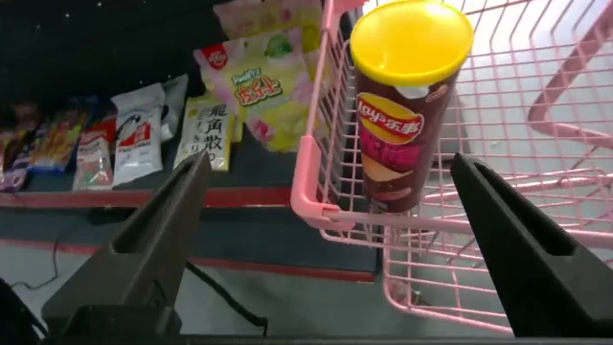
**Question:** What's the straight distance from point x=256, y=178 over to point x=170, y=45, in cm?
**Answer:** About 36.8 cm.

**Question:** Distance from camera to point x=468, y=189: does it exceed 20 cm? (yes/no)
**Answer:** No.

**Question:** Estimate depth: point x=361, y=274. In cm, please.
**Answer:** About 80.9 cm.

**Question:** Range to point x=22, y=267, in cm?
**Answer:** About 139.5 cm.

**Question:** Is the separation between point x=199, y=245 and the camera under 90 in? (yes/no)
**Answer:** Yes.

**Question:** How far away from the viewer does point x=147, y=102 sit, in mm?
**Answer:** About 708 mm.

